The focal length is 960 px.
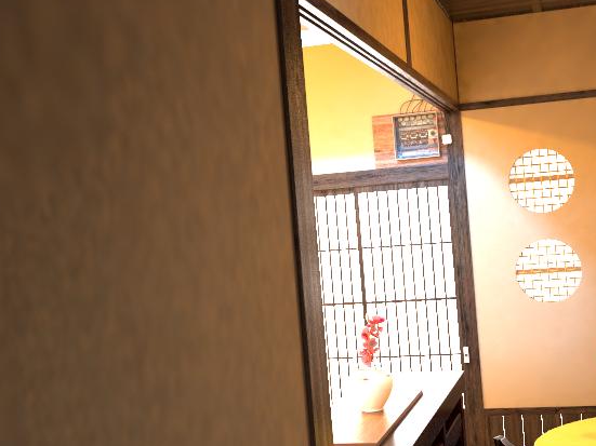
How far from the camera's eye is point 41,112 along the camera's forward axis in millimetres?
1425

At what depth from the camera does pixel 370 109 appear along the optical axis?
6560 mm

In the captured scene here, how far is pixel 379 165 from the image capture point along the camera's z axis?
6.55 metres

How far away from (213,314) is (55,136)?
2.17 ft

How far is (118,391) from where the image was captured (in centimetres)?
159

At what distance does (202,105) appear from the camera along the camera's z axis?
2036 mm

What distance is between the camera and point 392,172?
652 centimetres

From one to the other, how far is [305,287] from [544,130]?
403 cm

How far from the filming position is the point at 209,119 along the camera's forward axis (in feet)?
6.77

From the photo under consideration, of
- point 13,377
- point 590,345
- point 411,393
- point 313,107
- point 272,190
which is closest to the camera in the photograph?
point 13,377

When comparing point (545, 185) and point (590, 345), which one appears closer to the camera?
point (590, 345)

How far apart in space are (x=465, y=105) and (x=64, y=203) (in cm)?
517

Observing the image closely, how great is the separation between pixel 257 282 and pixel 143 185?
2.03 feet

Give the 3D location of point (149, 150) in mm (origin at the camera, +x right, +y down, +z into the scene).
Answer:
(-272, -133, 1769)

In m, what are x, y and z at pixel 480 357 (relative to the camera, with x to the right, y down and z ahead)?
(1.22, 0.91, 6.39)

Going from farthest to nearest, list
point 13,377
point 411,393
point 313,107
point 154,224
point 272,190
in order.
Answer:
point 313,107
point 411,393
point 272,190
point 154,224
point 13,377

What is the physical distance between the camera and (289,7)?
266cm

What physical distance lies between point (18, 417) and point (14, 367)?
2.7 inches

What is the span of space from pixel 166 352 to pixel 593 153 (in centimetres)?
493

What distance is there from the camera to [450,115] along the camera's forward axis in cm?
640

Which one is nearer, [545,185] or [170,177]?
[170,177]

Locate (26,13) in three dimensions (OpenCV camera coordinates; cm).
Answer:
(-39, -31, 141)
